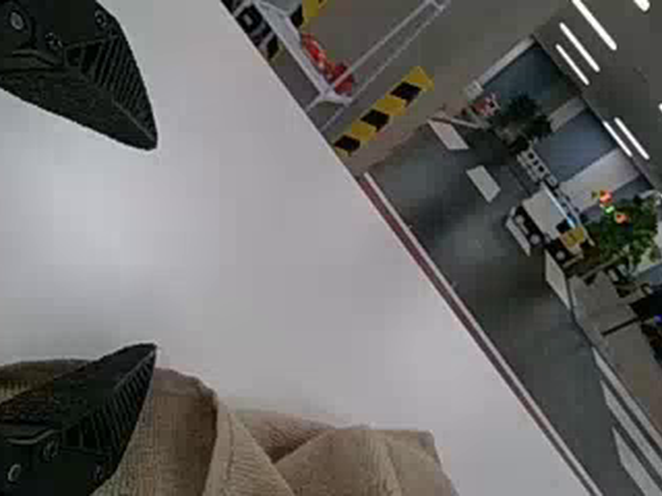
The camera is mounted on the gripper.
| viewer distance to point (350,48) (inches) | 84 |
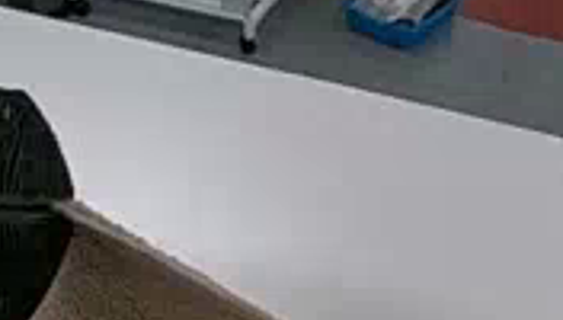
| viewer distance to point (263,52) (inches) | 73 |
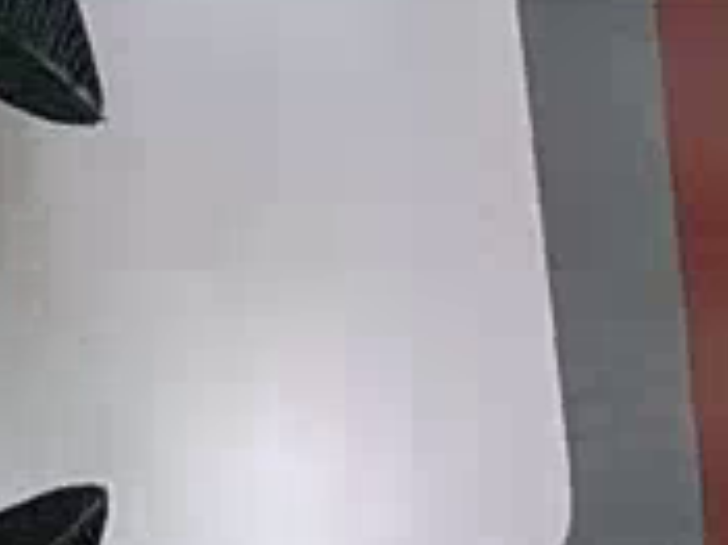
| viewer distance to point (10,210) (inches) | 12 |
